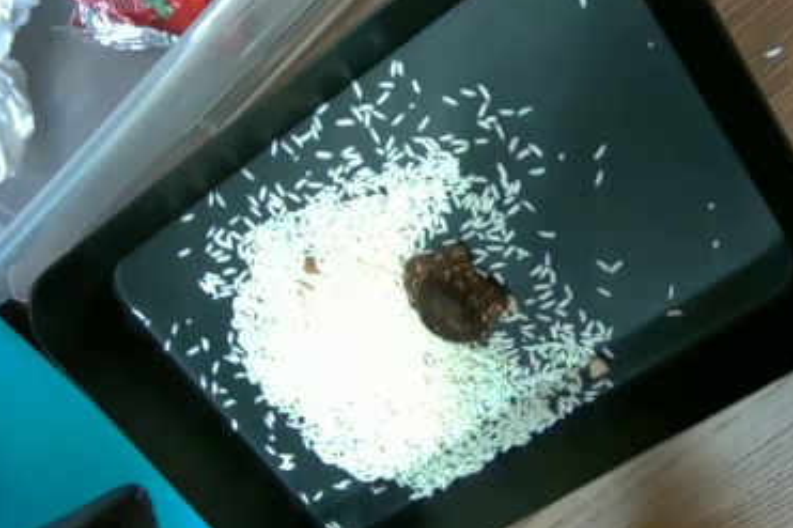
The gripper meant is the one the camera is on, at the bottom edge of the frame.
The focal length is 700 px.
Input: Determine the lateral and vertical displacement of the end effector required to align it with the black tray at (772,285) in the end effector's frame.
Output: Right: 11.5 cm, down: 5.2 cm
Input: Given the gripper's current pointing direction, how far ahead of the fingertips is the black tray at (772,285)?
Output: About 18.4 cm
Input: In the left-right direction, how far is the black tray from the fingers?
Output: Right: 11.5 cm
